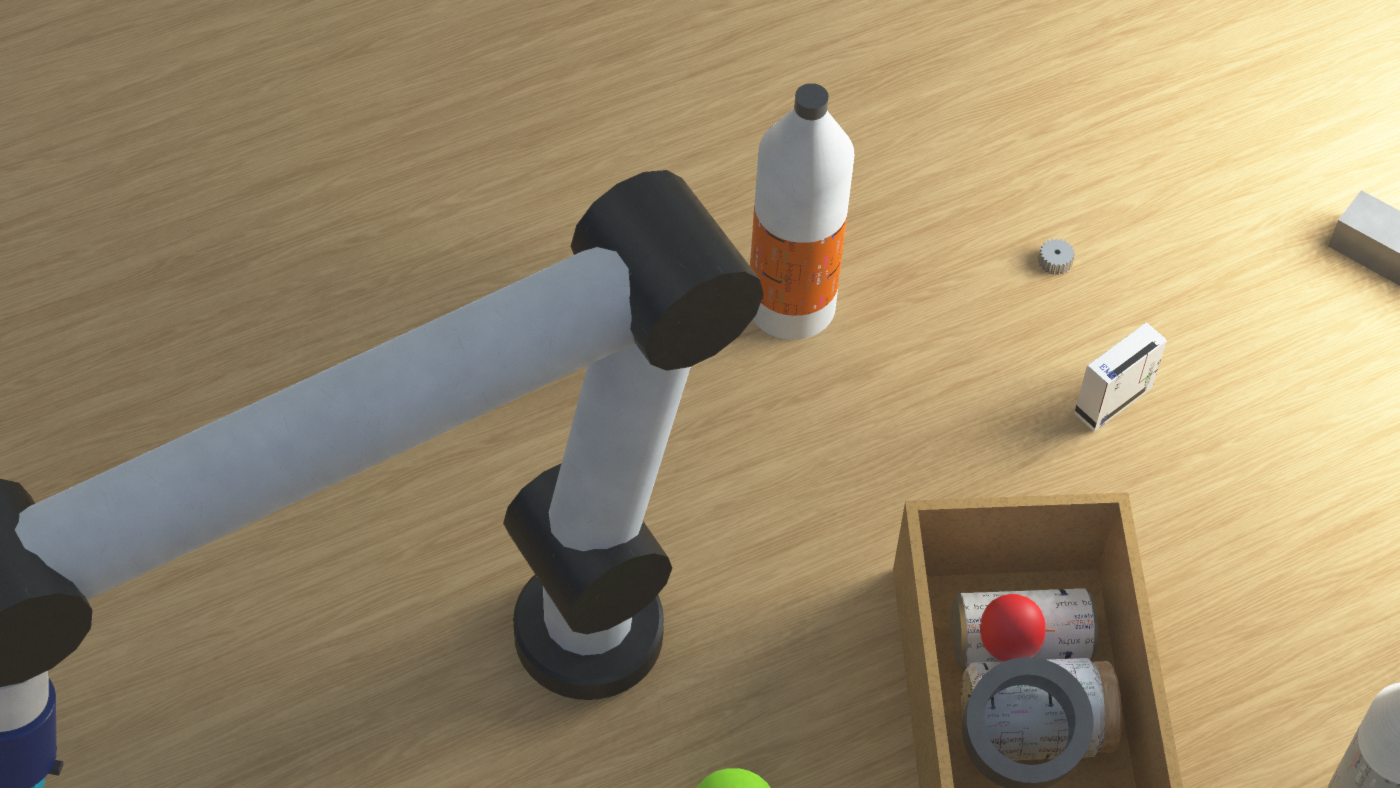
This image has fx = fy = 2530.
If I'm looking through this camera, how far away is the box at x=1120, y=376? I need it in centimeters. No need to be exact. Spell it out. two hundred thirty-eight centimetres
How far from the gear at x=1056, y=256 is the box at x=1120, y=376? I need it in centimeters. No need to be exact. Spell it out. twenty centimetres
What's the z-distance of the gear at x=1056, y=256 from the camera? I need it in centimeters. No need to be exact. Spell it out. two hundred fifty-three centimetres
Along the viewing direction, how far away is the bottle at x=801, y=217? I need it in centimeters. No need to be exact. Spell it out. two hundred thirty-three centimetres
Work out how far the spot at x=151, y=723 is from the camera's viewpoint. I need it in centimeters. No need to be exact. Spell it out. two hundred twenty-three centimetres
